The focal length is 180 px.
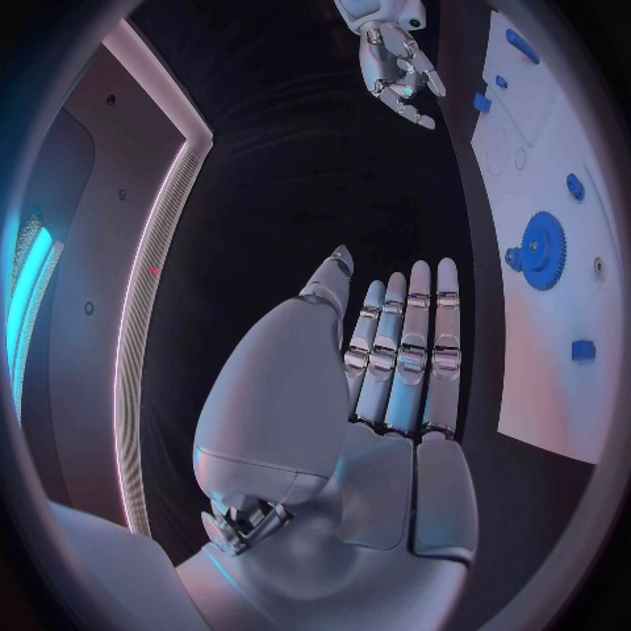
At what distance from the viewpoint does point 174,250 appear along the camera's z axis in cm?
96.3

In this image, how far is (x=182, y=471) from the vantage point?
26.44 inches

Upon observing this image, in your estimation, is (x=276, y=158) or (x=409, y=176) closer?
(x=409, y=176)

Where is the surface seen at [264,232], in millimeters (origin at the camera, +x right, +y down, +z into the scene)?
(-241, -301, 743)

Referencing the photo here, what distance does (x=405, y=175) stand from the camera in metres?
0.603

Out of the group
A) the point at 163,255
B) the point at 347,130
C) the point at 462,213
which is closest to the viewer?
the point at 462,213

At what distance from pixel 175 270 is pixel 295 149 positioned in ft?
3.065

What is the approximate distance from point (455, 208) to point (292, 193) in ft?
2.233

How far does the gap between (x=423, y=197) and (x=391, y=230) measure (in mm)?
191

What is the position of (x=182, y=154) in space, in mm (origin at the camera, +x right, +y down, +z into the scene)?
(-1067, -1010, 920)

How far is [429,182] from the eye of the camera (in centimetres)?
56.6

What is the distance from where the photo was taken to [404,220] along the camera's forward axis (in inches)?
22.56

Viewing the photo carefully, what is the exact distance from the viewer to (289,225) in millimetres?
711

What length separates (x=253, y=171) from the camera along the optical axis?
0.858m

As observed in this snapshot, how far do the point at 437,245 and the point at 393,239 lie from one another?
15.3 cm

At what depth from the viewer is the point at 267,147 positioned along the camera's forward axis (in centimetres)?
87.0

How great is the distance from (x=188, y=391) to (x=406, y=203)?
46.98 inches

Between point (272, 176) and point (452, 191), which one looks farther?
point (272, 176)

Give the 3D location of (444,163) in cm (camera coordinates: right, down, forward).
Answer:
(54.0, -52.4, 54.3)

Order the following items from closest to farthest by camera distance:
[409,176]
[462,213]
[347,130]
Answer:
[462,213]
[409,176]
[347,130]

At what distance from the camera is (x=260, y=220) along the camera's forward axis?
0.763 metres

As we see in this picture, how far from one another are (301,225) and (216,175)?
858 mm
